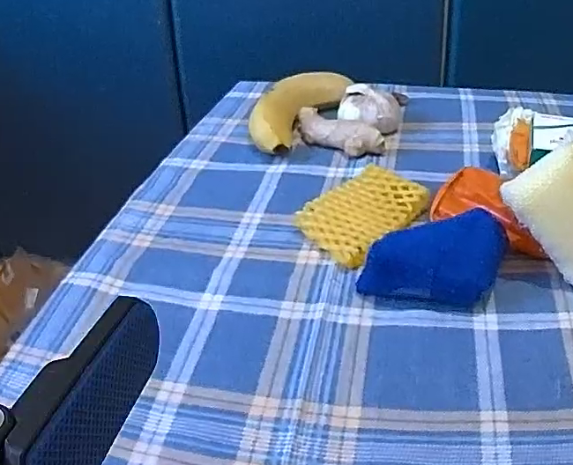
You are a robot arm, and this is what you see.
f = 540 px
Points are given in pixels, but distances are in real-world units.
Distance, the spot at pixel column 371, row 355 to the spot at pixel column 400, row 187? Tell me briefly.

roughly 13.6 centimeters

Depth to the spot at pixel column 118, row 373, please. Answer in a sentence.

The depth is 10.1 centimeters.

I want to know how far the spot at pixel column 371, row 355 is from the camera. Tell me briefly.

Roughly 27.1 centimeters from the viewpoint.

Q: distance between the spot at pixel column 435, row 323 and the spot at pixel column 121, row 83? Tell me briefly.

Somewhere around 58.3 centimeters.

